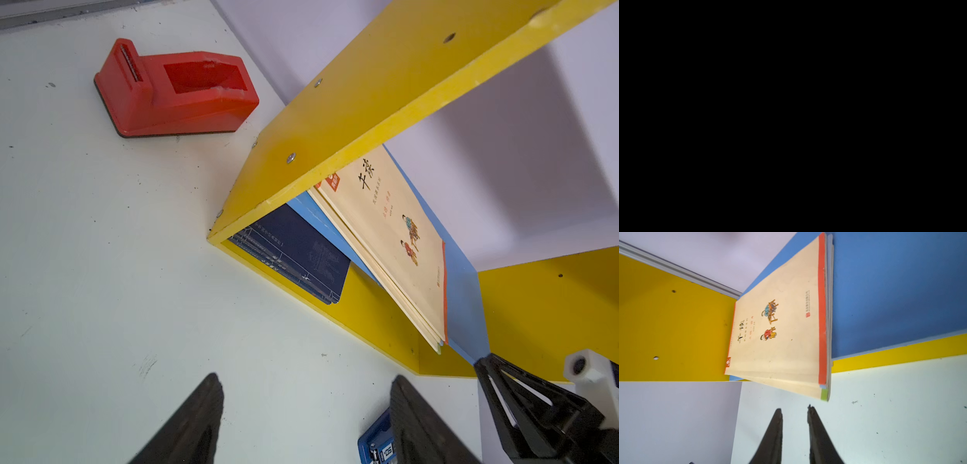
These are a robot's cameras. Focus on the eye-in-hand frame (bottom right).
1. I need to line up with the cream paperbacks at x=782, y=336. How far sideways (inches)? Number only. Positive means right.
-0.6
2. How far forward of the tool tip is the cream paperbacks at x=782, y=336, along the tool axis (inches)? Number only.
3.9
